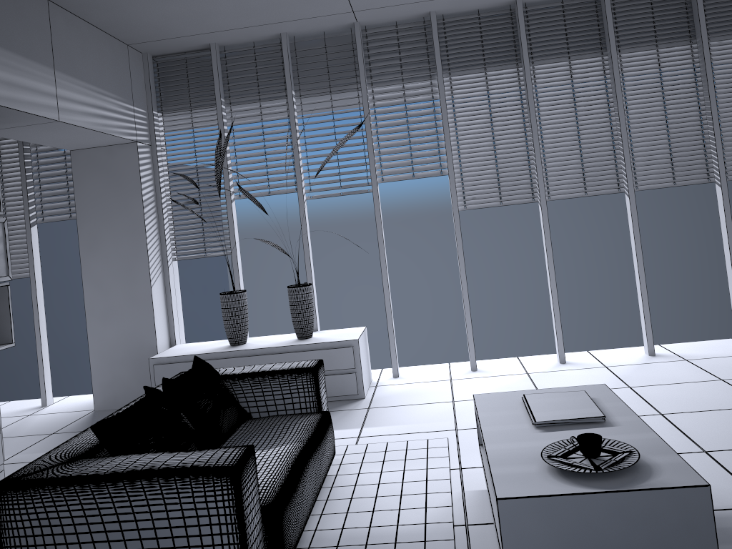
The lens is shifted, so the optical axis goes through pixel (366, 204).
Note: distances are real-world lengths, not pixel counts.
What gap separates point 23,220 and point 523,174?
15.1 ft

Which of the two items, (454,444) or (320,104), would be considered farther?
(320,104)

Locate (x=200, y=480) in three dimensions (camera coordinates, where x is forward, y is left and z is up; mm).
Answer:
(2097, 551, -917)

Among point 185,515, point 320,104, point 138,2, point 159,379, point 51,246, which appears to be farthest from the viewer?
point 51,246

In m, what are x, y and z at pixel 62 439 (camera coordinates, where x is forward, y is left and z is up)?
(4.56, 2.20, -1.71)

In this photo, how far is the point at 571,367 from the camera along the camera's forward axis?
500 centimetres

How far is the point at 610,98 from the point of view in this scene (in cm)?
530

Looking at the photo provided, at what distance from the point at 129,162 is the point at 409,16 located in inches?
106

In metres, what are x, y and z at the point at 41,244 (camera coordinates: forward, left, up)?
(11.62, 5.98, -0.73)

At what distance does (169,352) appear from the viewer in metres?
5.16

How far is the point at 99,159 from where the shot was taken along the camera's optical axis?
212 inches

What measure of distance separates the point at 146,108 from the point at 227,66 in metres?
0.81

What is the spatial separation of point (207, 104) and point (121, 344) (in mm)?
2218

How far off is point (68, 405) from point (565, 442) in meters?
4.80

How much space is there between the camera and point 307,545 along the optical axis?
262 centimetres

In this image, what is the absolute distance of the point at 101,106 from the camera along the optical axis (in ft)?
15.8

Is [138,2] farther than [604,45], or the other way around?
[604,45]

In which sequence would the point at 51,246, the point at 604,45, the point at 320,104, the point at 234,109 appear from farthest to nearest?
the point at 51,246
the point at 320,104
the point at 234,109
the point at 604,45

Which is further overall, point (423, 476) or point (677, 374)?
point (677, 374)

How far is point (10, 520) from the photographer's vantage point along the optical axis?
7.09 ft

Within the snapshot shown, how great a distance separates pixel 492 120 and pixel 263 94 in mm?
2033

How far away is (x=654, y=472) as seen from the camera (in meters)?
2.06

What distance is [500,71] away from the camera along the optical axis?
17.8 ft
